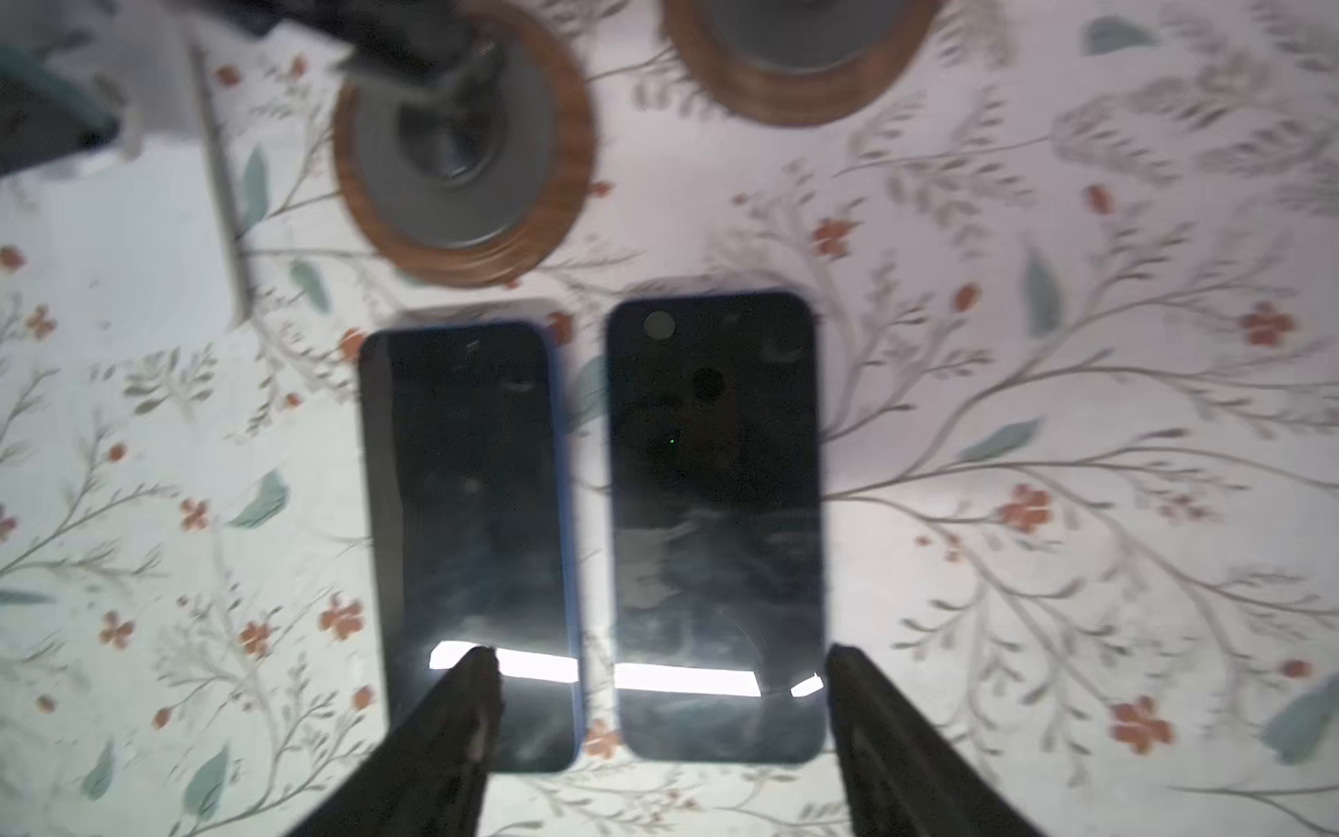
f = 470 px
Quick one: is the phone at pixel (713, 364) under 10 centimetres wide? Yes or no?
yes
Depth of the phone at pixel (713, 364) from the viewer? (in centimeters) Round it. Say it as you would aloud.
fifteen centimetres
